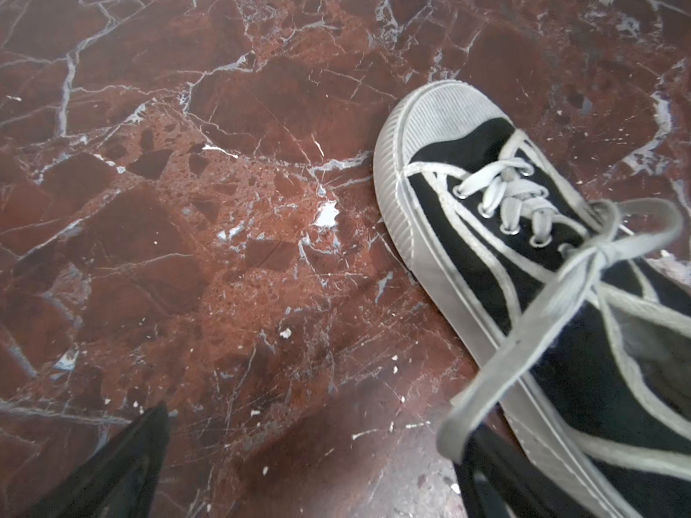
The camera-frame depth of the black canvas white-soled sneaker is 0.12 m.
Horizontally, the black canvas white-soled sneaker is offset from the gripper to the right.
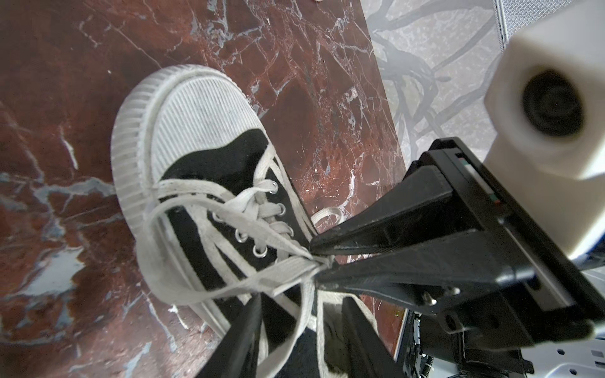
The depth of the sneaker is 0.11 m.
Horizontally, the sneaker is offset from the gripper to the left.
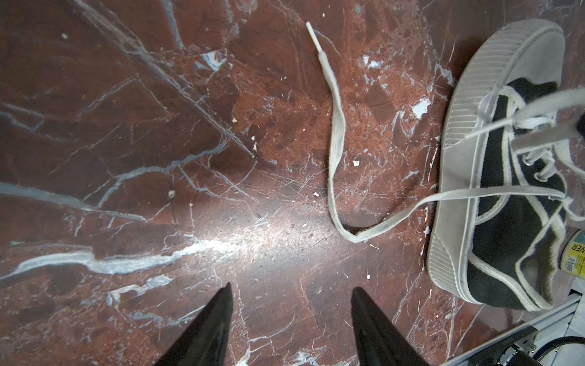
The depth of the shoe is 0.17 m.
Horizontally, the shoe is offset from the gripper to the right.
